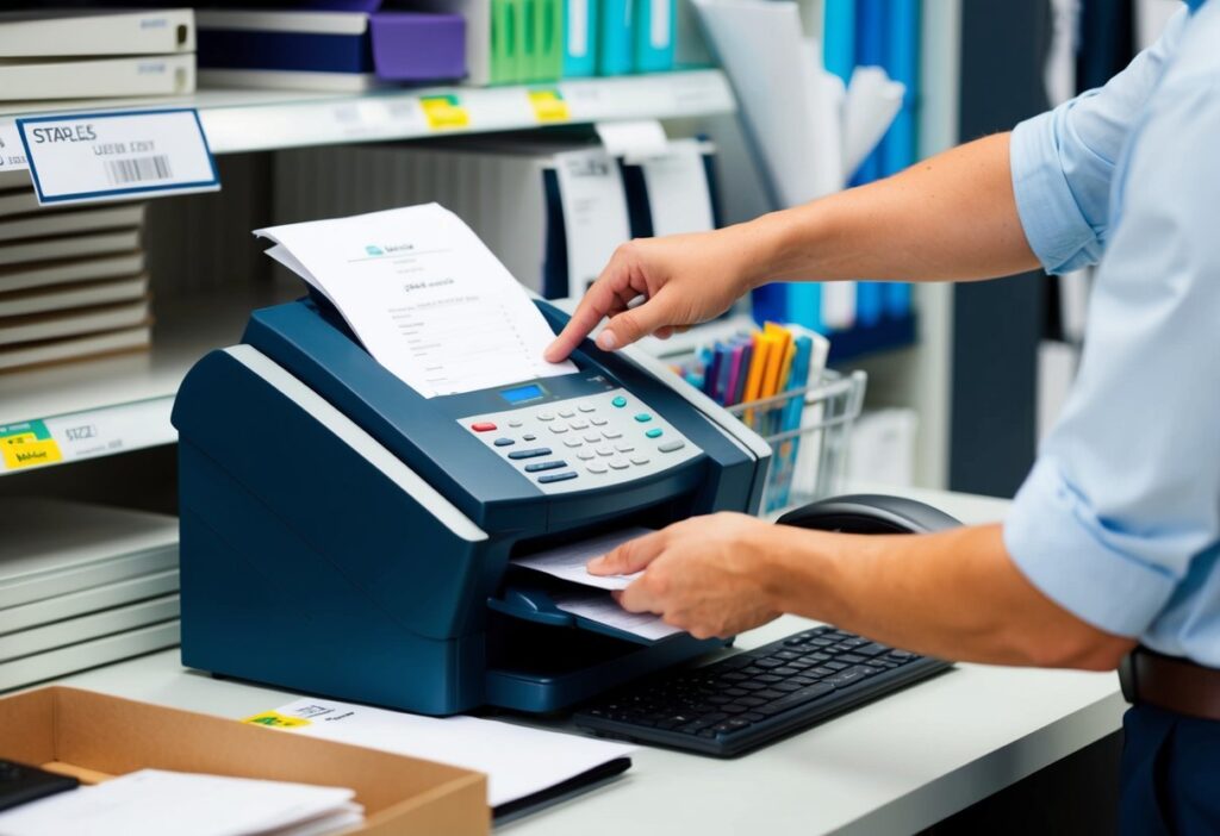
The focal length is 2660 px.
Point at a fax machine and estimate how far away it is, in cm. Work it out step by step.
Pixel: (427, 515)
Endpoints: (184, 524), (759, 500)
Span in pixels = √((759 − 184)² + (524 − 500)²) = 576 px
Physical span ≈ 38.8 cm
Depth = focal length × physical span ÷ span in pixels = 2660 × 38.8 ÷ 576 = 179.2 cm
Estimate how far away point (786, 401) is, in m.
2.246
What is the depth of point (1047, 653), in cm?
157.0
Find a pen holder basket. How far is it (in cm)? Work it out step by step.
Pixel: (807, 436)
Endpoints: (769, 513), (836, 373)
Span in pixels = √((836 − 769)² + (513 − 373)²) = 155 px
Physical span ≈ 13.4 cm
Depth = focal length × physical span ÷ span in pixels = 2660 × 13.4 ÷ 155 = 230.0 cm
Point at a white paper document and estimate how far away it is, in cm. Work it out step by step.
Pixel: (461, 743)
Endpoints: (275, 712), (629, 753)
Span in pixels = √((629 − 275)² + (753 − 712)²) = 356 px
Physical span ≈ 23.0 cm
Depth = focal length × physical span ÷ span in pixels = 2660 × 23.0 ÷ 356 = 171.9 cm
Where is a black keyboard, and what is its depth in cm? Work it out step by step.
Pixel: (758, 692)
Endpoints: (578, 725), (948, 663)
Span in pixels = √((948 − 578)² + (725 − 663)²) = 375 px
Physical span ≈ 25.6 cm
Depth = focal length × physical span ÷ span in pixels = 2660 × 25.6 ÷ 375 = 181.6 cm
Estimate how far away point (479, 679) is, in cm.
177.7
